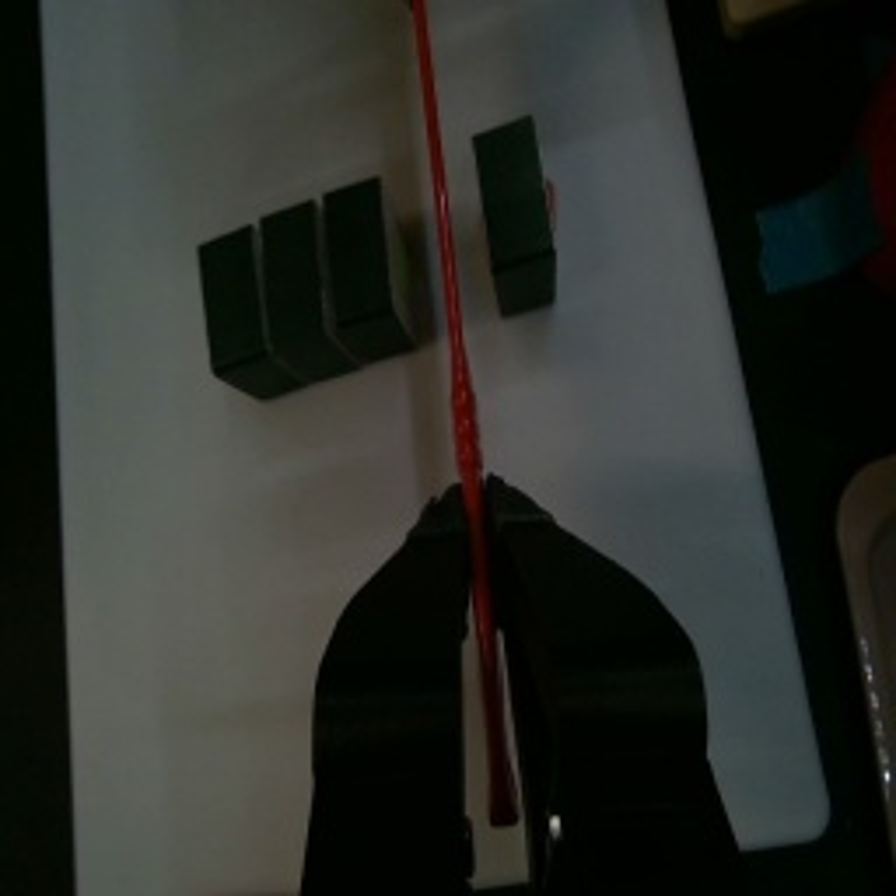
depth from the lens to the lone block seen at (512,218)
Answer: In this image, the depth of the lone block seen at (512,218) is roughly 16.7 cm.
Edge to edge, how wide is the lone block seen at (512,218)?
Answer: For the lone block seen at (512,218), the width is 1.8 cm.
